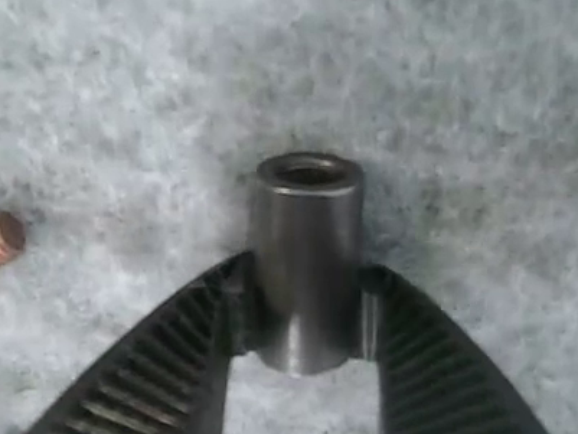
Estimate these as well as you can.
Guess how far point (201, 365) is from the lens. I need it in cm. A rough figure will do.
Approximately 10cm
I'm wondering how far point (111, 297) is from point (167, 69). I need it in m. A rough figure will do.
Approximately 0.05m
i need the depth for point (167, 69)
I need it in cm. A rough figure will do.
Approximately 11cm
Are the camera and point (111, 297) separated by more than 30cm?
No
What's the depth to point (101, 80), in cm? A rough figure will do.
Approximately 11cm
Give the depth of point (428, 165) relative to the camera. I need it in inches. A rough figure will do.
Approximately 4in
